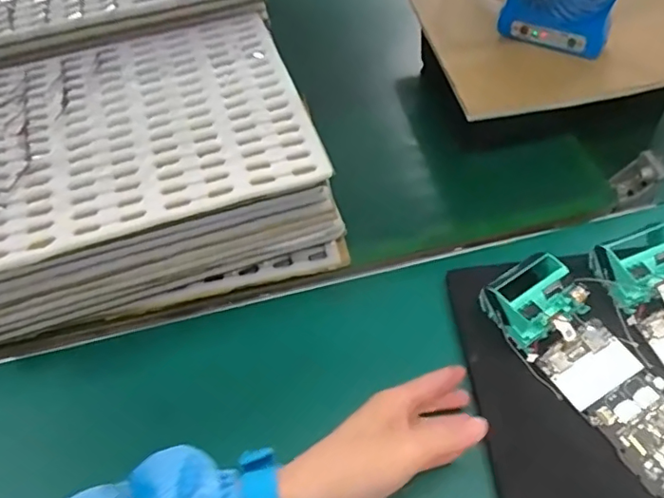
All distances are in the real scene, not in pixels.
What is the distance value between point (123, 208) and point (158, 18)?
228mm

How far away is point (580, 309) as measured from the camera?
0.449 m

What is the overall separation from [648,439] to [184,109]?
43.6 centimetres

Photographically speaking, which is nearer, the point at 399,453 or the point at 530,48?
the point at 399,453

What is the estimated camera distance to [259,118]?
45.9 centimetres

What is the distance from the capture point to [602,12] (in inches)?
20.45

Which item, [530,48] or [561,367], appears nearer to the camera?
[561,367]

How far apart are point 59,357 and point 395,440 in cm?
31.2

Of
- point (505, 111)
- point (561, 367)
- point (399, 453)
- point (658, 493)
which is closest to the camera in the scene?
point (399, 453)

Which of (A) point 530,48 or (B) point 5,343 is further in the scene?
(A) point 530,48

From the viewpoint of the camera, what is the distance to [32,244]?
1.305 ft

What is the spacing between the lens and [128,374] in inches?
18.72

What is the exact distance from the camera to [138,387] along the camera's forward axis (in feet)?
1.563

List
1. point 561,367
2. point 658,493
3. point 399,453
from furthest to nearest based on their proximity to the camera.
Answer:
1. point 561,367
2. point 658,493
3. point 399,453

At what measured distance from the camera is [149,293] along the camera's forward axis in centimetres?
48.1

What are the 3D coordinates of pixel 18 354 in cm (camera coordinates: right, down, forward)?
(-26.5, 9.1, 49.3)

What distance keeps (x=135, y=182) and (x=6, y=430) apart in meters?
0.226

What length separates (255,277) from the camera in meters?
0.503

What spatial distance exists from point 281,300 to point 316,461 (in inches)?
8.01

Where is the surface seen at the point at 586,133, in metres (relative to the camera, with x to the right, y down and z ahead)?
(0.263, -0.118, 0.581)

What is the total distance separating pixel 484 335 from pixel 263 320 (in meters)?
0.190

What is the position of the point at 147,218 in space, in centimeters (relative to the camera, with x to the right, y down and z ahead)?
(-12.6, -2.0, 40.5)

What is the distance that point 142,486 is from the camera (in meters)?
0.312
